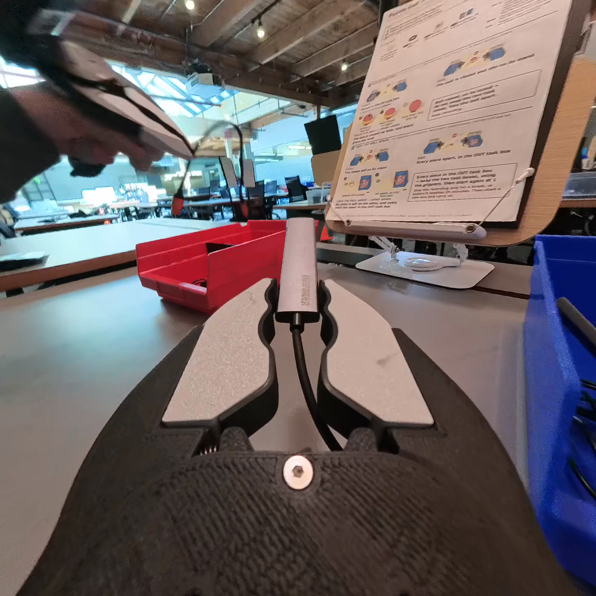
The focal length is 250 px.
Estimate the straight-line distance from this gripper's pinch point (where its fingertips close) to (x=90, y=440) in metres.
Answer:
0.216

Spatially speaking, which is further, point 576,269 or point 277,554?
point 576,269

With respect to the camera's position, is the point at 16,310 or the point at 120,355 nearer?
the point at 120,355

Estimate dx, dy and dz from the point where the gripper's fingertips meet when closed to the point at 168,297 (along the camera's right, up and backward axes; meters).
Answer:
(-0.220, -0.007, -0.279)

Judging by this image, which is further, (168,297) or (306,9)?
(306,9)

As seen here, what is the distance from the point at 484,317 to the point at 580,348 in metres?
0.087

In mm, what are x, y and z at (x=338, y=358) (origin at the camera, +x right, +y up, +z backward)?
(13, -20, -81)

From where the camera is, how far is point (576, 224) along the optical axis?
1.179 metres

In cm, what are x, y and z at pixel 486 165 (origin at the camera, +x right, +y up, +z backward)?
(25.9, 18.1, -34.2)

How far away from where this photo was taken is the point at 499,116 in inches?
13.40

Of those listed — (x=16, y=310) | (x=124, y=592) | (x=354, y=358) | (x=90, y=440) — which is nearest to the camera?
(x=124, y=592)

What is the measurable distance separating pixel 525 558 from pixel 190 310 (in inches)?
16.91

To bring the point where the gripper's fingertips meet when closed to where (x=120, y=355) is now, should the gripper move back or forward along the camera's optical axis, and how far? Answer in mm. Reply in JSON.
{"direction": "forward", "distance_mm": 165}

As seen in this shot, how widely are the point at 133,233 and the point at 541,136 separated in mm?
1260

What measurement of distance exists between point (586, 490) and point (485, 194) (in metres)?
0.330

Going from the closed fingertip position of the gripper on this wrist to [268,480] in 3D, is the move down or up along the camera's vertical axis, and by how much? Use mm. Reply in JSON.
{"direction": "down", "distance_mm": 44}

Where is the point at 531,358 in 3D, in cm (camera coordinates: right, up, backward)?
(18.6, -4.8, -19.9)

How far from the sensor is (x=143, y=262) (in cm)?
44.7

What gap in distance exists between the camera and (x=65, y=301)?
50.0cm

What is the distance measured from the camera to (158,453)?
5.7cm

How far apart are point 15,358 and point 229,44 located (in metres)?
6.685

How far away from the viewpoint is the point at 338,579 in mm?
38

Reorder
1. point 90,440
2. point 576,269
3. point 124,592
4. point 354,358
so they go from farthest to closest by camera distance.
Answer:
1. point 576,269
2. point 90,440
3. point 354,358
4. point 124,592

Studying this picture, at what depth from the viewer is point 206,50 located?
428.0 centimetres

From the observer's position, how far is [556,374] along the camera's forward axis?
0.106m

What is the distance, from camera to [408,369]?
77mm

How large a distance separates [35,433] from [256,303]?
0.257m
